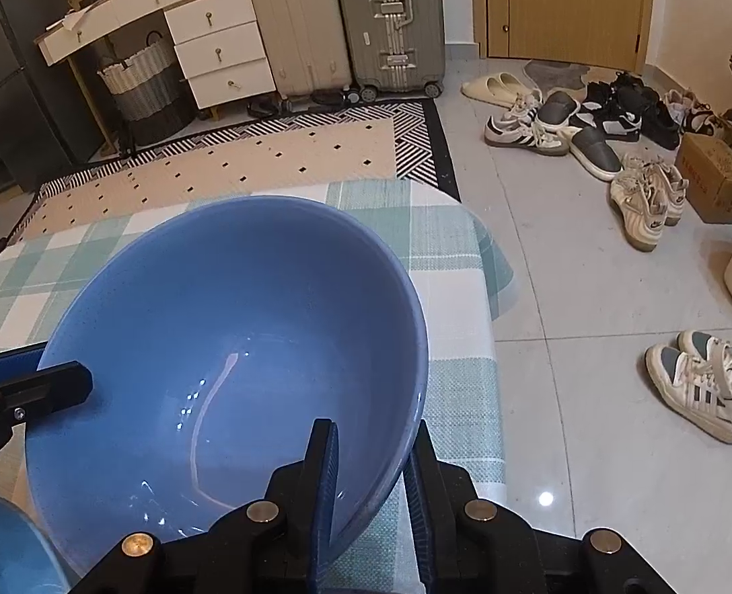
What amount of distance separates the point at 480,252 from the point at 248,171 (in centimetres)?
112.5

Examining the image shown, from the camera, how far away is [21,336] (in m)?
0.32

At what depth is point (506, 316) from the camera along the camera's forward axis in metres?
0.79

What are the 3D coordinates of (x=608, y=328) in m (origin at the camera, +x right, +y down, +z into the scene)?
(0.495, 0.056, 0.736)

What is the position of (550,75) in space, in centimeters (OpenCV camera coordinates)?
(83.8, -103.9, 156.1)

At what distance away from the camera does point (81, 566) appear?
8.9cm

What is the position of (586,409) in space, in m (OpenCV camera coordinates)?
(0.396, 0.195, 0.643)

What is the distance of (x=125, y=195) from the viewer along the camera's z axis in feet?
4.38

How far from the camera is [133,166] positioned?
148.9 centimetres

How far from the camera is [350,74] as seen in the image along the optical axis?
1408 millimetres

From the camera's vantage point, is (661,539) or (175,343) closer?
(175,343)

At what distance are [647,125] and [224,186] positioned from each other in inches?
58.05

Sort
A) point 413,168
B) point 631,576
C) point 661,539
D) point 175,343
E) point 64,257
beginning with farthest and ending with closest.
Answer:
point 413,168 > point 661,539 > point 64,257 > point 175,343 > point 631,576

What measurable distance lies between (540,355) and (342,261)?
26.18 inches

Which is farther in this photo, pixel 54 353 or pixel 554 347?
pixel 554 347

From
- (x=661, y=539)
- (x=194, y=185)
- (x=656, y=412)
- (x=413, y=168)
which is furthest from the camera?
(x=194, y=185)

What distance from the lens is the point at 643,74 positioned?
1570 mm

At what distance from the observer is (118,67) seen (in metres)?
1.26

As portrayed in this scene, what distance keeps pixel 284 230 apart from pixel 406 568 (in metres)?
0.17

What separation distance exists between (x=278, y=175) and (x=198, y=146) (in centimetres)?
51.4

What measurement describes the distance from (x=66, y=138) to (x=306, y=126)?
1.24m

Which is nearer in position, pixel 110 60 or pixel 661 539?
pixel 661 539

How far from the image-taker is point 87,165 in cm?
161.9
